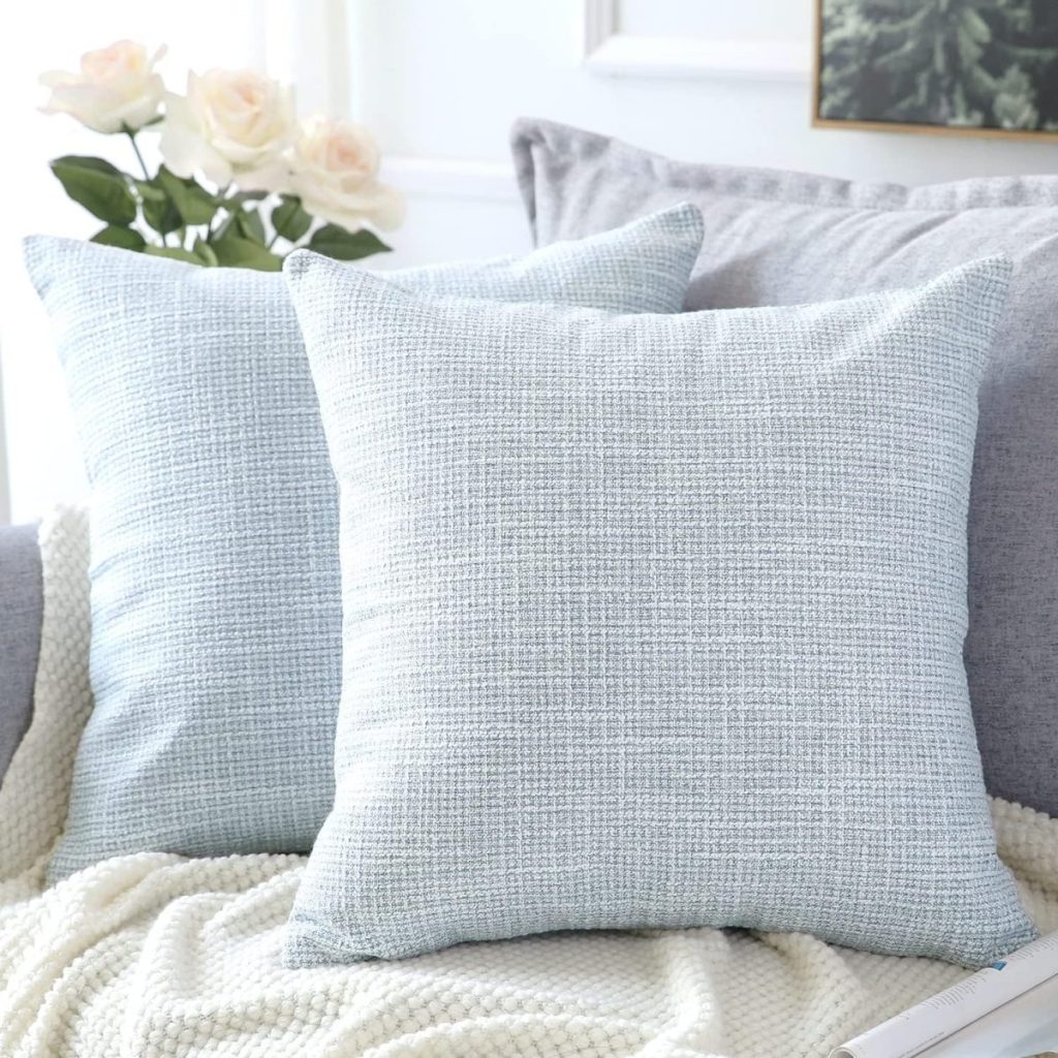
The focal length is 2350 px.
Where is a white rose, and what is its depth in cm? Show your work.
Position in the image: (229, 128)
Edge pixels: (163, 127), (293, 130)
Size in the image = √((293 - 163)² + (130 - 127)²) = 130 px
Physical size ≈ 9.5 cm
Distance = focal length · physical size / size in the image = 2350 · 9.5 / 130 = 171.7 cm
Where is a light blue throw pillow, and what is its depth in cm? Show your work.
Position in the image: (651, 623)
Edge pixels: (339, 480), (978, 760)
Size in the image = √((978 - 339)² + (760 - 480)²) = 698 px
Physical size ≈ 39.6 cm
Distance = focal length · physical size / size in the image = 2350 · 39.6 / 698 = 133.3 cm
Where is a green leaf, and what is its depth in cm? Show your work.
Position in the image: (96, 187)
Edge pixels: (57, 158), (134, 216)
Size in the image = √((134 - 57)² + (216 - 158)²) = 96 px
Physical size ≈ 7.3 cm
Distance = focal length · physical size / size in the image = 2350 · 7.3 / 96 = 178.7 cm
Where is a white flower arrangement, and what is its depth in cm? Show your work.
Position in the image: (221, 167)
Edge pixels: (43, 111), (399, 221)
Size in the image = √((399 - 43)² + (221 - 111)²) = 373 px
Physical size ≈ 27.8 cm
Distance = focal length · physical size / size in the image = 2350 · 27.8 / 373 = 175.1 cm
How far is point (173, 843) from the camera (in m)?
1.430
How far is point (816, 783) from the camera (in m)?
1.316
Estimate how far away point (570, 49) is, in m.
1.925
